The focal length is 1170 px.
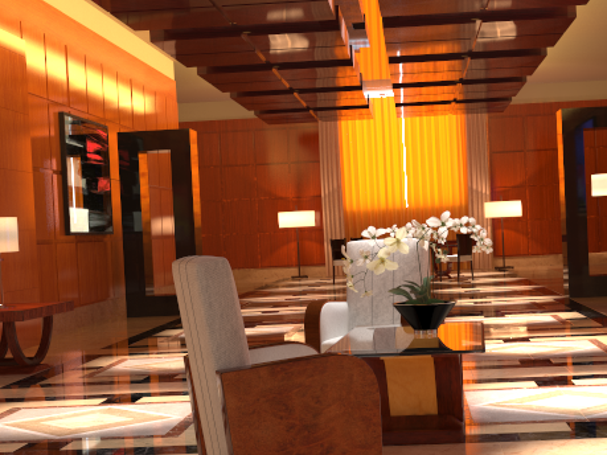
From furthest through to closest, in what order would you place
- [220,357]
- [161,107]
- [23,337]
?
[161,107]
[23,337]
[220,357]

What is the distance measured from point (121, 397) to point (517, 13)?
7.29 meters

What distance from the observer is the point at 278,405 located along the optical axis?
4031 millimetres

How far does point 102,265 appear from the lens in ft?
50.6

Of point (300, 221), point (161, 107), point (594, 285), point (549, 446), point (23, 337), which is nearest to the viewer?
point (549, 446)

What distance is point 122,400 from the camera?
7657mm

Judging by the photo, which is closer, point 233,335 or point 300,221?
point 233,335

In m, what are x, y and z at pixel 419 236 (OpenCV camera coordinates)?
(0.60, 0.04, 6.05)

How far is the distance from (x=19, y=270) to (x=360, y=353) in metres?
7.35

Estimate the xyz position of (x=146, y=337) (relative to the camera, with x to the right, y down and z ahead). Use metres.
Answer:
(-1.66, 1.17, 12.44)

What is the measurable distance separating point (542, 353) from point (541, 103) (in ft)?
60.6

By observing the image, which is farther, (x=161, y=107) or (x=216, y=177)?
(x=216, y=177)

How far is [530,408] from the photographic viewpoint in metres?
6.43

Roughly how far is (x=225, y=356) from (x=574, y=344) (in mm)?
6081

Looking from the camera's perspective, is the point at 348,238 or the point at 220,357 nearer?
the point at 220,357

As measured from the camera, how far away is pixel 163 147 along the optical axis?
51.9 ft

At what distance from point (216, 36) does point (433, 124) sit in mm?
14099

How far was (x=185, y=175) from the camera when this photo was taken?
15.8 m

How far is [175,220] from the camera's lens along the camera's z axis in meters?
15.8

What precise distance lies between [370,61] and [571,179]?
746 centimetres

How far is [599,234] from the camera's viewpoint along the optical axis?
87.4 ft

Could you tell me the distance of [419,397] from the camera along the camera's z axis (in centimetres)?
560

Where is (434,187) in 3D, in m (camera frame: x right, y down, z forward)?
(3.01, -0.93, 26.88)
